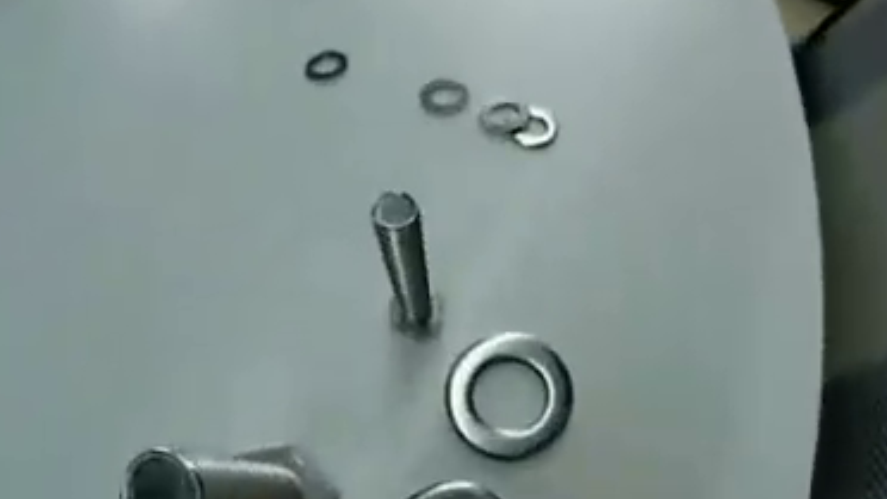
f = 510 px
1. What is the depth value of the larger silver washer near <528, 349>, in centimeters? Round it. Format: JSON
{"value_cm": 15}
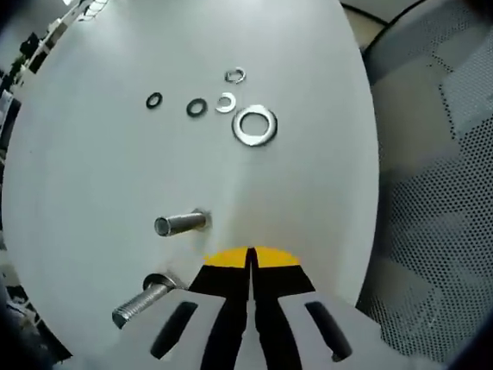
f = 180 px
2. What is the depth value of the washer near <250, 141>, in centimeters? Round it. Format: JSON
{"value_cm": 14}
